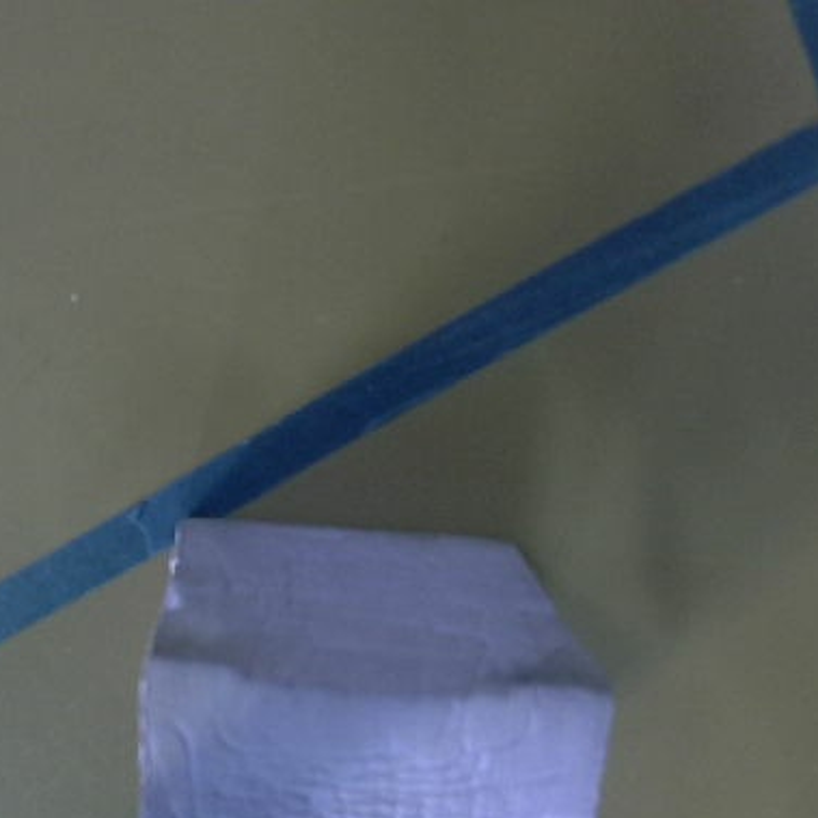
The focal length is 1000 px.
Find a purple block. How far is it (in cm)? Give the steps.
Position in the image: (363, 810)
Opposite edges: (138, 771), (600, 787)
Span in the image = √((600 − 138)² + (787 − 771)²) = 462 px
Real span ≈ 6.0 cm
Depth = focal length × real span / span in the image = 1000 × 6.0 / 462 = 13.0 cm
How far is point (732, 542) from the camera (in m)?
0.190
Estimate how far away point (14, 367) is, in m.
0.169
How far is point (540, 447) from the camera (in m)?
0.181
